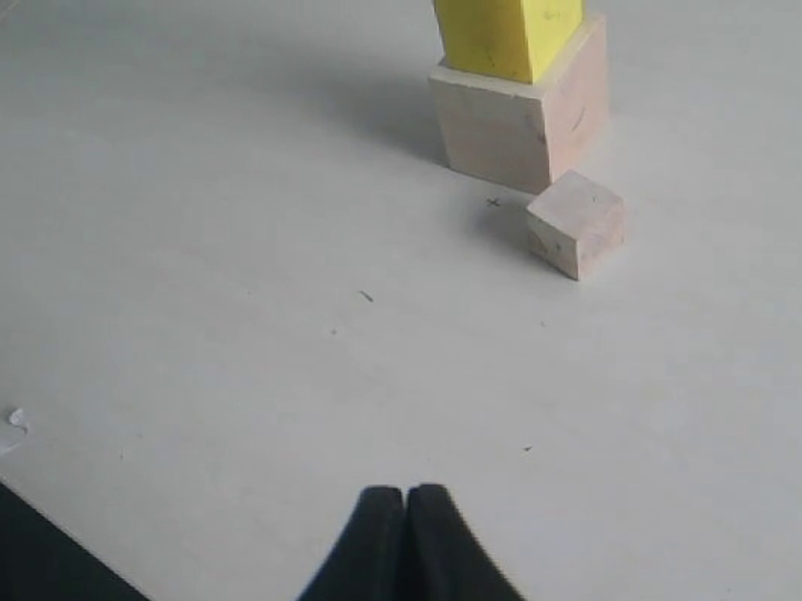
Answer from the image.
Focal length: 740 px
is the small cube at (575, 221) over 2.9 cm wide Yep.
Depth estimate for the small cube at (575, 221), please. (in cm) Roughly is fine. 42
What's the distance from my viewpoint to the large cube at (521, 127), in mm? 450
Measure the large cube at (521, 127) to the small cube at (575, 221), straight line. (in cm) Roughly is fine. 7
